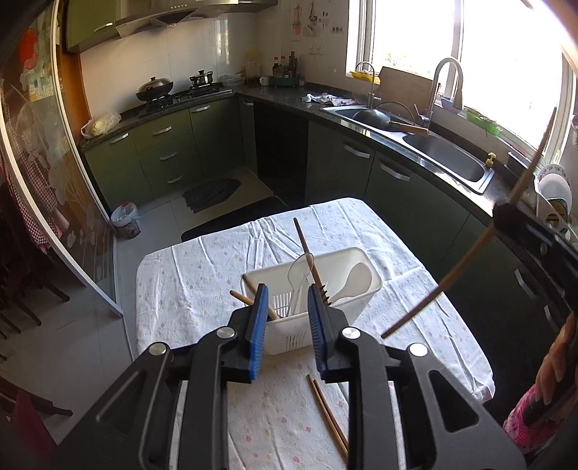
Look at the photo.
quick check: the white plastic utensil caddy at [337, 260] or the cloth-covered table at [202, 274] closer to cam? the white plastic utensil caddy
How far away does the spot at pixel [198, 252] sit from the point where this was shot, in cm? around 45.5 centimetres
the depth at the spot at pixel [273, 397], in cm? around 26.4 centimetres
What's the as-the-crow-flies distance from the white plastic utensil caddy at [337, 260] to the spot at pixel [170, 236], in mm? around 1521 millimetres
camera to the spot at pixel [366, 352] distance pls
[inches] around 2.6 inches
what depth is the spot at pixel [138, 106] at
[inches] around 56.2 inches
